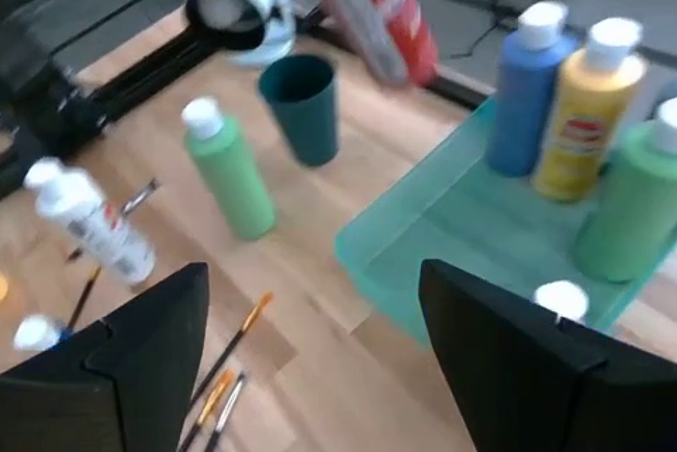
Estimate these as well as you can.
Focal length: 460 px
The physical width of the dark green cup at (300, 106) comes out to 6.5 cm.
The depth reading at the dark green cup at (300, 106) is 43.6 cm.
